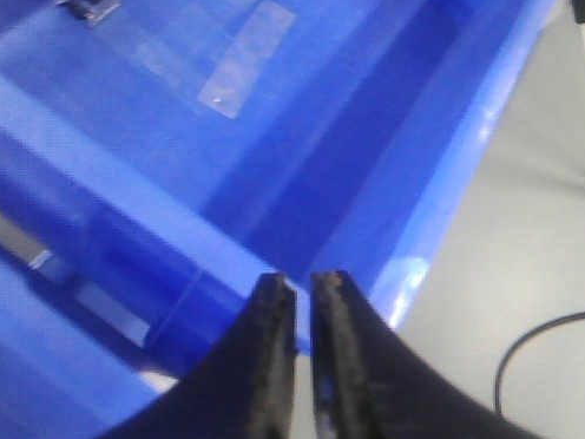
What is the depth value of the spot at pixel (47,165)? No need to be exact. About 19 centimeters.
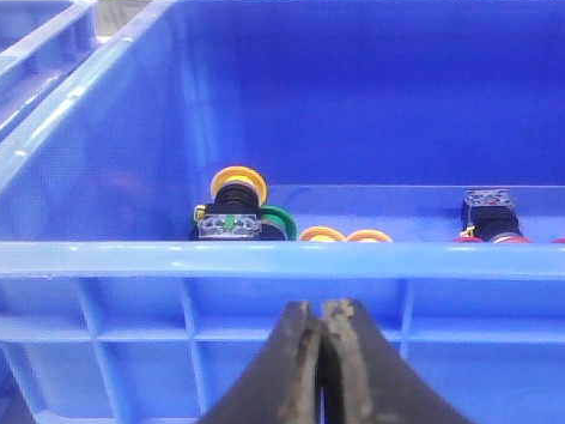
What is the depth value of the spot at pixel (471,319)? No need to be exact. About 18 centimeters.
